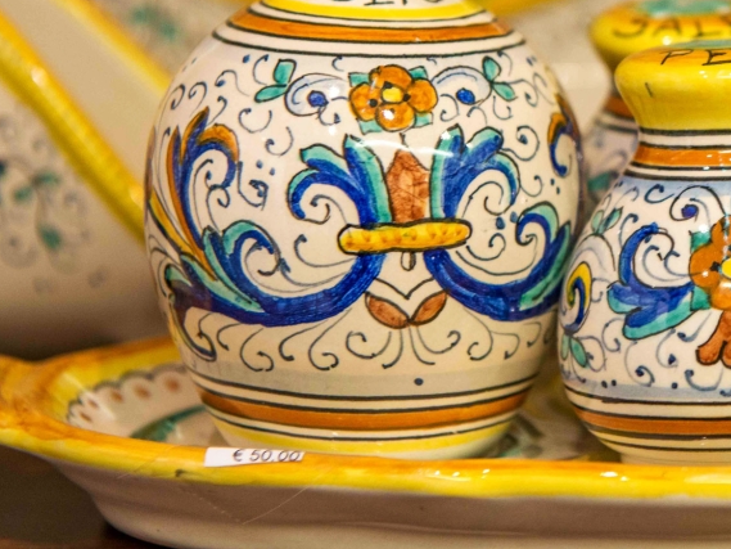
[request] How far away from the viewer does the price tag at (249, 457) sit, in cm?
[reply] About 61.0 cm.
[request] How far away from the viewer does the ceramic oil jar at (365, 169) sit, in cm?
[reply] About 61.5 cm.
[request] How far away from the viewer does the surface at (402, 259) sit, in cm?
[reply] About 61.8 cm.
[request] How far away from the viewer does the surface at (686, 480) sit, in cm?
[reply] About 59.7 cm.
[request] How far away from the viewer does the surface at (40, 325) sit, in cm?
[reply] About 76.4 cm.
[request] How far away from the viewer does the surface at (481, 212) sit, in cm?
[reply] About 62.4 cm.
